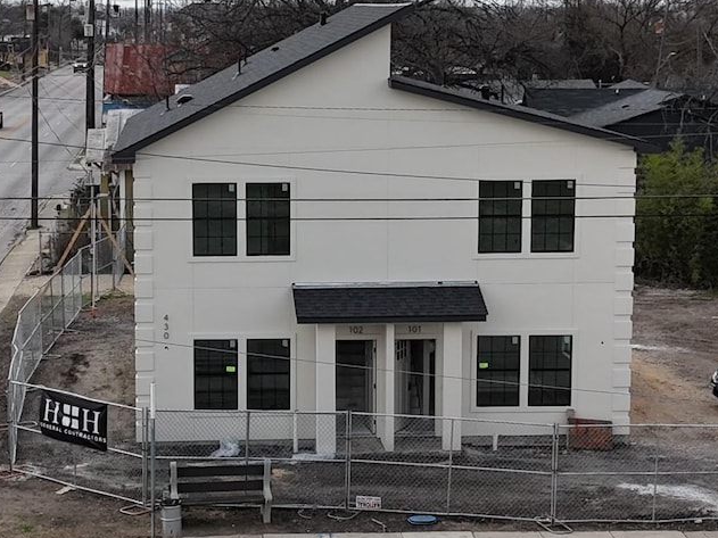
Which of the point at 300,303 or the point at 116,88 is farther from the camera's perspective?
the point at 116,88

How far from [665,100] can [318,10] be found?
1507 centimetres

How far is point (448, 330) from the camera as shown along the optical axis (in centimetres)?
2326

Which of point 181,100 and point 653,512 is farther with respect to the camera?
point 181,100

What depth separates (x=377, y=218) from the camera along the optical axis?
77.4 ft

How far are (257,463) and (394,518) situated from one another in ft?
7.41

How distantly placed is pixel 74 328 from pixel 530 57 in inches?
1196

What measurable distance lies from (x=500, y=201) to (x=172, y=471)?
8.41 m

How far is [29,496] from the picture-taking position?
2045cm

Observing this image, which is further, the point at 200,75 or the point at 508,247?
the point at 200,75

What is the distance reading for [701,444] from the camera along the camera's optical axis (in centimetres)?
2415

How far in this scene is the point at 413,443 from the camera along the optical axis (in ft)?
77.4

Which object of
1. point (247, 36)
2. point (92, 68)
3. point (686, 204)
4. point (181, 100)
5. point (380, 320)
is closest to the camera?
point (380, 320)

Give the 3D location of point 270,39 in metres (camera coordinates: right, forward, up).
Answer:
(-3.73, 53.53, 9.65)

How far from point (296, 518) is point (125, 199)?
23.1 metres

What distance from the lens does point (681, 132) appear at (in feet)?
172

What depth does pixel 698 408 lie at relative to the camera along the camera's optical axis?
89.0 feet

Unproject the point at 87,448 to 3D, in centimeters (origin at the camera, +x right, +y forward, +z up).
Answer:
(-463, 2160, -306)

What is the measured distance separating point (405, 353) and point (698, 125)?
38.8 meters

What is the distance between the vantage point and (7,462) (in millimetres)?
22233

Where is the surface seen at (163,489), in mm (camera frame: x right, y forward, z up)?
(-3131, 20366, -3533)

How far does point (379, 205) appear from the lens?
927 inches

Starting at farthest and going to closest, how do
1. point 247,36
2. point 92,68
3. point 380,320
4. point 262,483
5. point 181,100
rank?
point 92,68 > point 247,36 > point 181,100 > point 380,320 > point 262,483
